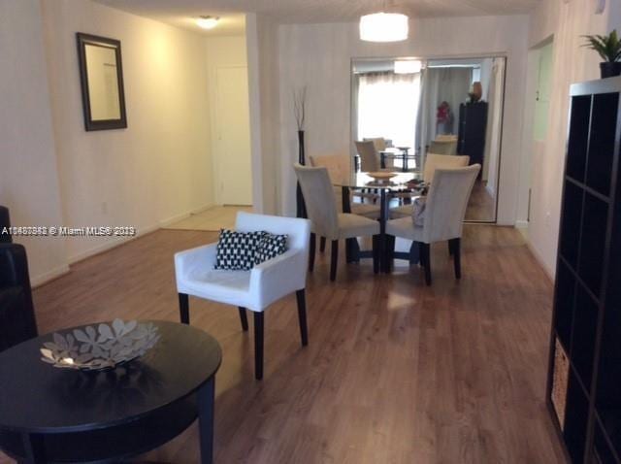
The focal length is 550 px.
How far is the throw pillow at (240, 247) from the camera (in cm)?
310.0
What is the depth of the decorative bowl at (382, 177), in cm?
485.9
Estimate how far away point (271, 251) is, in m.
3.027
